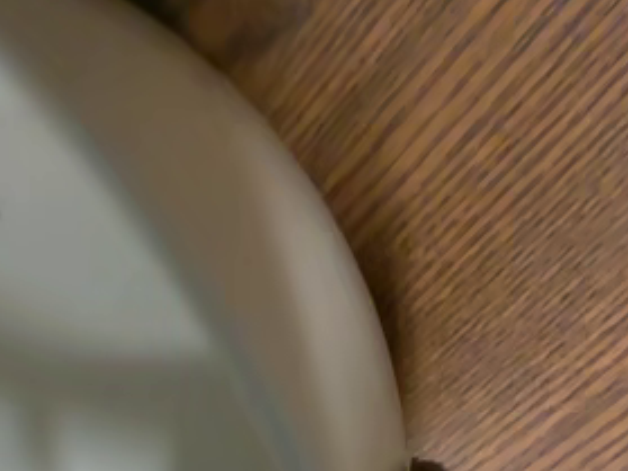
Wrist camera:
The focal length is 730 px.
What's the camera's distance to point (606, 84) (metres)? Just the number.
0.098
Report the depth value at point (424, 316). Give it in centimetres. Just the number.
11.9
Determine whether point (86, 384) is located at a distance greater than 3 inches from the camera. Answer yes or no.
yes
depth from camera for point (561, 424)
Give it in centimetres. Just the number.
11.5
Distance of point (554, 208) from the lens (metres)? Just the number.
0.106
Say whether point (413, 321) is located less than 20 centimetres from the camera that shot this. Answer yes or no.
yes
